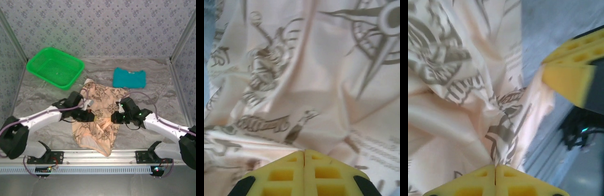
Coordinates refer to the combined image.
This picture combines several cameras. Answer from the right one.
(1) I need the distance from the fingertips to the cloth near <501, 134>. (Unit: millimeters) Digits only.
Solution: 27
